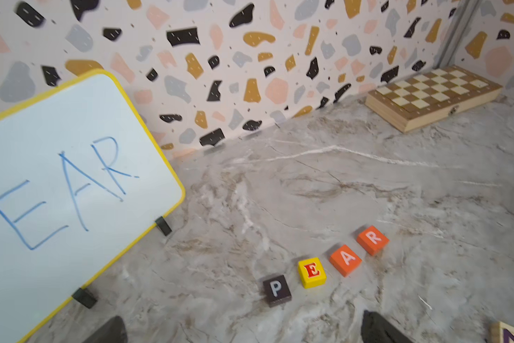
- Self-check: in my camera frame, up or down to aim at the block seen at (510, 341)? Answer in JSON.
- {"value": "down"}
- L/R offset to the block seen at (510, 341) from the tips? (in centimetres) Answer in JSON. Count right as positive.
- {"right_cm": 28.5}
- How far must I push the gripper forward so the fingertips line up with the block seen at (510, 341)? (in centimetres) Answer in JSON.
- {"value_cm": 9.6}
